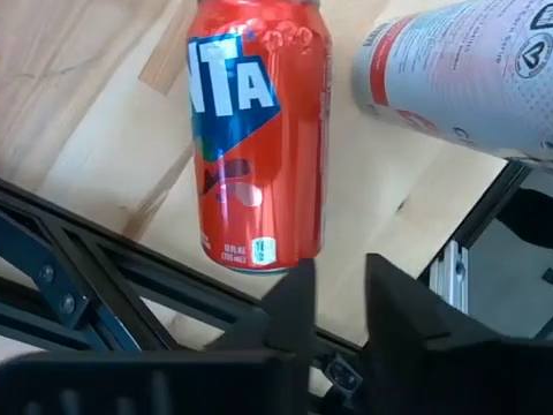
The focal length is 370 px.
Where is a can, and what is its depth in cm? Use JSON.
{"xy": [258, 39], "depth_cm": 13.6}
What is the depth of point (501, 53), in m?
0.104
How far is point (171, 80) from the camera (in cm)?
19.7
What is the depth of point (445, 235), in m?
0.276
